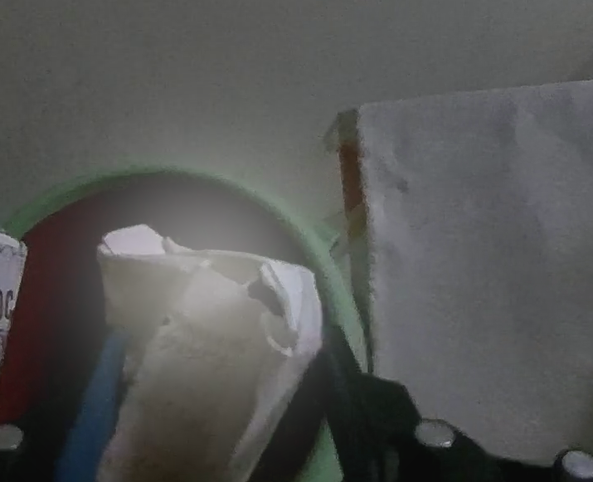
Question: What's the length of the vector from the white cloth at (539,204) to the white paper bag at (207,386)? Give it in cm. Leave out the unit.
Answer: 21.6

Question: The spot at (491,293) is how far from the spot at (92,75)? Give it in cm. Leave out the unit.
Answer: 31.6

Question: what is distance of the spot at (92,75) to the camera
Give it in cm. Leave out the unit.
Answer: 35.4

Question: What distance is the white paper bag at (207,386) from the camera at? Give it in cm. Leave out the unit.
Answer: 11.4

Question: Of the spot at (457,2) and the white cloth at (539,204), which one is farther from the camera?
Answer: spot at (457,2)

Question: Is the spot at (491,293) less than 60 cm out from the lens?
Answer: Yes

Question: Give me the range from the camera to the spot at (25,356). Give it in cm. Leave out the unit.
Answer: 30.6

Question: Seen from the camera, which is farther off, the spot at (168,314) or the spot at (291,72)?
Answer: spot at (291,72)

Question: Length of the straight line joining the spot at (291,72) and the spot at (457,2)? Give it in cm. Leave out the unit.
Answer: 20.4

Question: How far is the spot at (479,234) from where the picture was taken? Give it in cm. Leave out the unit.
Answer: 25.6

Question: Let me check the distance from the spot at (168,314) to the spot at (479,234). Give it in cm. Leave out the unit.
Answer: 18.9

